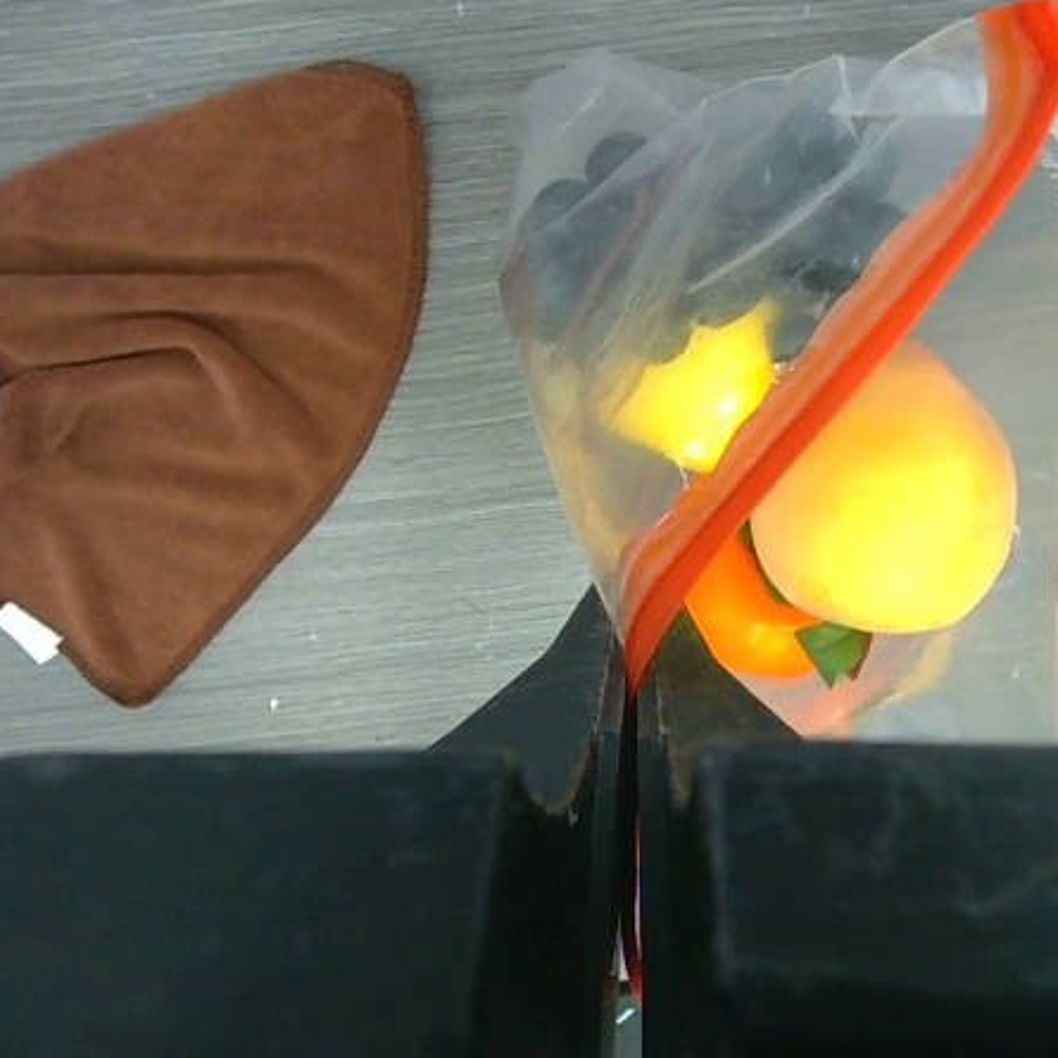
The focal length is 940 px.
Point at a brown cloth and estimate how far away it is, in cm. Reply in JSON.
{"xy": [148, 338], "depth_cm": 34.3}
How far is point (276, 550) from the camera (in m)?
0.371
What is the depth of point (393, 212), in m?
0.348
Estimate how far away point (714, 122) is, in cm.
34.7
